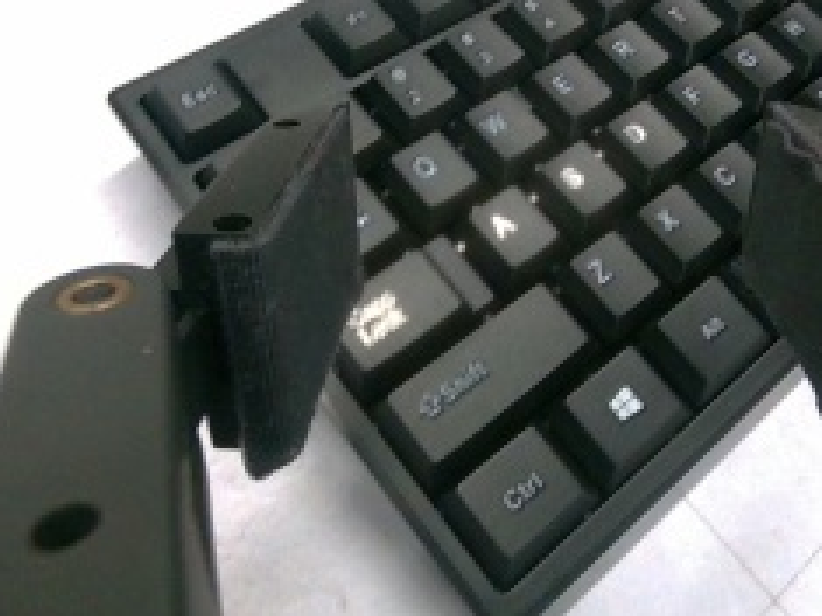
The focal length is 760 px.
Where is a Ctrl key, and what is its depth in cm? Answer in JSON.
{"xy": [515, 505], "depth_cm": 12.2}
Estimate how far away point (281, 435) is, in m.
0.085
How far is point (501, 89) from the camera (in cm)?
16.7
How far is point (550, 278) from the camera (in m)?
0.147
